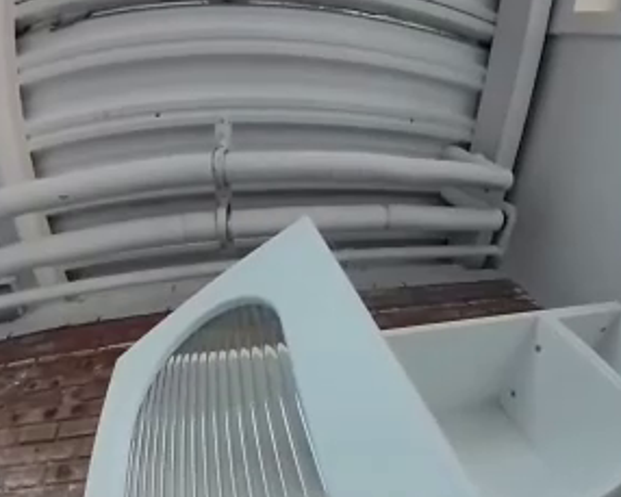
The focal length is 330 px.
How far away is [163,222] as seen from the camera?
3.121ft

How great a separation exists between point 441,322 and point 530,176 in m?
0.768

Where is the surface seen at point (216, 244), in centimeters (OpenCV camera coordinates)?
(-28.5, -1.9, 102.2)

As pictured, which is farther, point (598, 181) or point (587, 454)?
point (598, 181)

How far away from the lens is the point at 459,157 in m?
1.364

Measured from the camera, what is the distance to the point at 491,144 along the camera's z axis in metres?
1.299

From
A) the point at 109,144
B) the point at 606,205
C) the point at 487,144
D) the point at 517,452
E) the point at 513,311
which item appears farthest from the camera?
the point at 487,144

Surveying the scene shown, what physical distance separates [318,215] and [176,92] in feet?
2.336

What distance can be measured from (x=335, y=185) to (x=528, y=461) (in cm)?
112.4

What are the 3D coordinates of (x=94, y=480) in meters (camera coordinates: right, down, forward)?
(-0.211, 0.193, 0.233)

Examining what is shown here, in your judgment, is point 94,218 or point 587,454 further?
point 94,218

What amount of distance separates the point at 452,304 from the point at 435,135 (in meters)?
0.766

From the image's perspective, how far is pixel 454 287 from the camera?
123.7cm

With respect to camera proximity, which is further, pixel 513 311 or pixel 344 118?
pixel 344 118

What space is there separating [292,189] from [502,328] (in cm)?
93.6

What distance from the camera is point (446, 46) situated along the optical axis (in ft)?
4.209

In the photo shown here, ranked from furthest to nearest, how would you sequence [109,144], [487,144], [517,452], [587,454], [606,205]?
[487,144] → [109,144] → [606,205] → [517,452] → [587,454]

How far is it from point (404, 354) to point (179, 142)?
3.763ft

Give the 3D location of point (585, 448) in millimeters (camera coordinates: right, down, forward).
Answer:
(463, 314, 361)

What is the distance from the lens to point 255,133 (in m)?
1.294

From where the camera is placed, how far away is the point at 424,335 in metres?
0.471

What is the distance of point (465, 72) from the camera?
1.316 metres

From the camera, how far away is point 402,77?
1308mm
